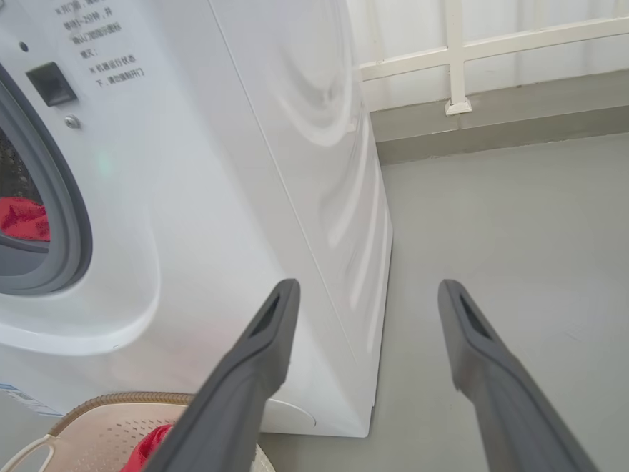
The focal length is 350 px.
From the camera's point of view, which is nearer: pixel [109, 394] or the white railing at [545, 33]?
pixel [109, 394]
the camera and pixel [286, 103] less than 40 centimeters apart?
yes
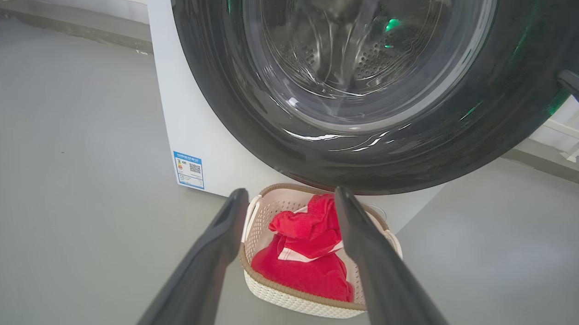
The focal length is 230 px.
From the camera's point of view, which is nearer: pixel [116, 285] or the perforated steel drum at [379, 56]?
the perforated steel drum at [379, 56]
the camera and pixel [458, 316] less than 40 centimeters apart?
no
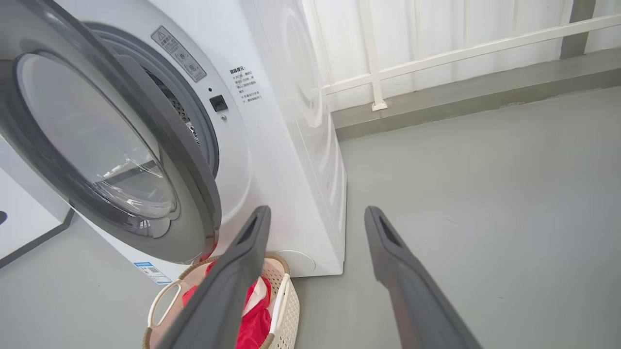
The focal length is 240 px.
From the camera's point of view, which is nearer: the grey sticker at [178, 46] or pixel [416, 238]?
the grey sticker at [178, 46]
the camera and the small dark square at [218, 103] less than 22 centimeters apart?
no
